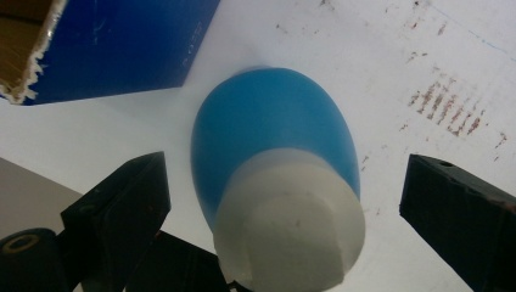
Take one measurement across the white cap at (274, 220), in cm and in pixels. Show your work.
Physical size ~ 3.0 cm
Opposite edges: (216, 220), (364, 220)
Apparent size = 364 - 216 = 148 px
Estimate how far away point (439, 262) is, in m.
0.293
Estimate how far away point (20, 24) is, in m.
0.157
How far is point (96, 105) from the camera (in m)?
0.233
